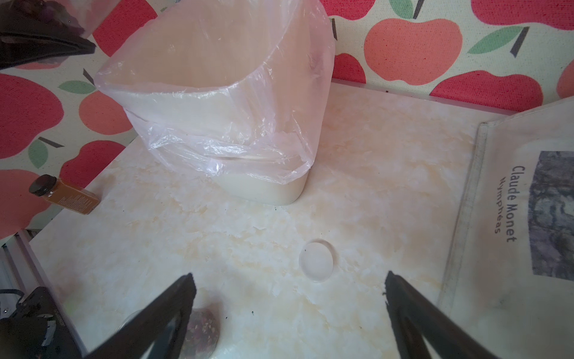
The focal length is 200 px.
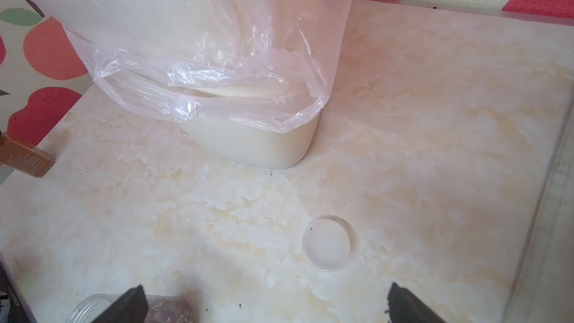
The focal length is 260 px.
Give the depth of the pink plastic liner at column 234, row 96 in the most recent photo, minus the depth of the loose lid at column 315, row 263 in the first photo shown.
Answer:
-15.0 centimetres
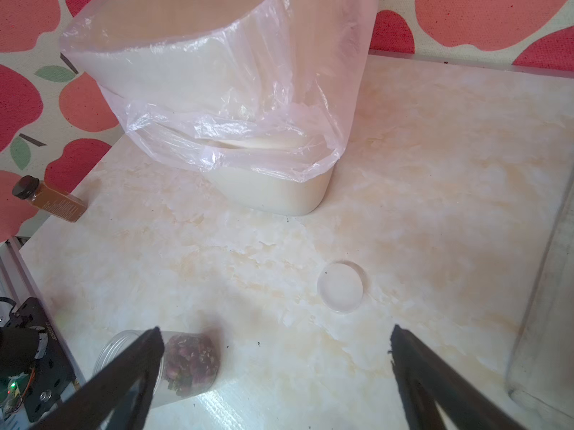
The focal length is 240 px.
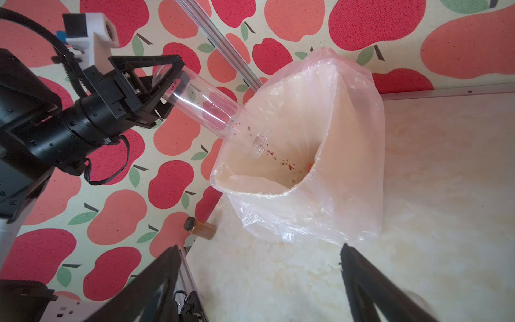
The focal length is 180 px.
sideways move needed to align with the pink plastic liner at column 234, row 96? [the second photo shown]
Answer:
2.3 centimetres left
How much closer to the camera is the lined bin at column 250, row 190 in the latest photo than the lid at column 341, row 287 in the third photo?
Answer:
7.5 centimetres
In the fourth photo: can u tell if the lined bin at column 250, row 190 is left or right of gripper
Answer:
left
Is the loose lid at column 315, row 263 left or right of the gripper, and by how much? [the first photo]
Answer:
4.3 centimetres right
